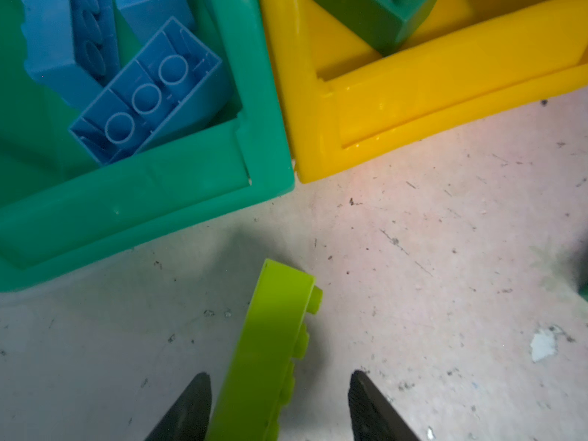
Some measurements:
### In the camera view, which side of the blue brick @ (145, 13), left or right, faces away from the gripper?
left

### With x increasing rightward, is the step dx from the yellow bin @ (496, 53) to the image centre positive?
no

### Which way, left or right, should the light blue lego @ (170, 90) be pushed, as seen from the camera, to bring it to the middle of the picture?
right

